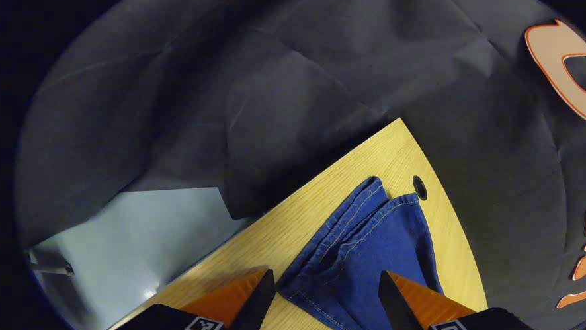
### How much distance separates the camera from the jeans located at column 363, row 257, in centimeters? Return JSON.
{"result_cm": 18.9}

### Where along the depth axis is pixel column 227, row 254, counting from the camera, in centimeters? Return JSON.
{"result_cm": 13.8}

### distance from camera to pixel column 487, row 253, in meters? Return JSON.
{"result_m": 0.368}

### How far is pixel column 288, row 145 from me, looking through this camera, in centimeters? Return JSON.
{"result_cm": 58.7}

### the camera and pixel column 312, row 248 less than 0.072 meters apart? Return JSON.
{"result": false}

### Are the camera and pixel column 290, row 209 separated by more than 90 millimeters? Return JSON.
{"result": true}

